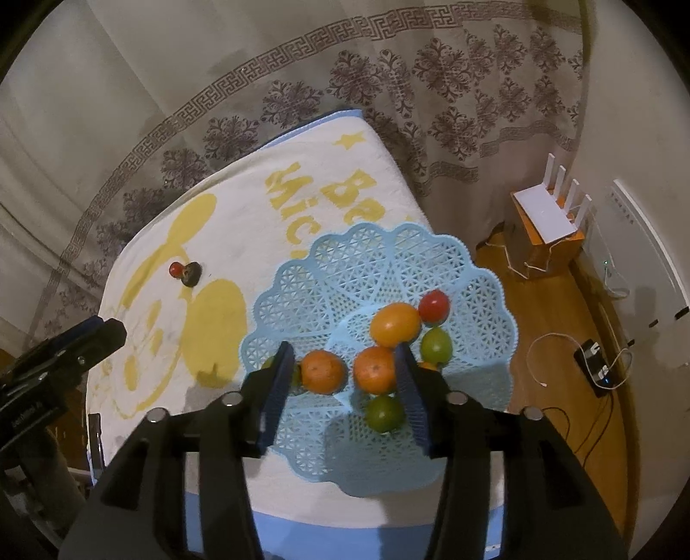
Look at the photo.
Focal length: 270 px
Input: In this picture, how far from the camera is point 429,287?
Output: 223 millimetres
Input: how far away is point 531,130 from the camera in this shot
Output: 553 millimetres
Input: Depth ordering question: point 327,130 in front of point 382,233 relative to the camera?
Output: nope
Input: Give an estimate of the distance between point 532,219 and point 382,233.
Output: 747 millimetres
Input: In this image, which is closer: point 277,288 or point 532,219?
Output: point 277,288
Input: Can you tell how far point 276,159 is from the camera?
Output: 423 millimetres
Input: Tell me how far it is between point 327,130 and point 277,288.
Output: 333 millimetres
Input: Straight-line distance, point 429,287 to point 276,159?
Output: 354 millimetres
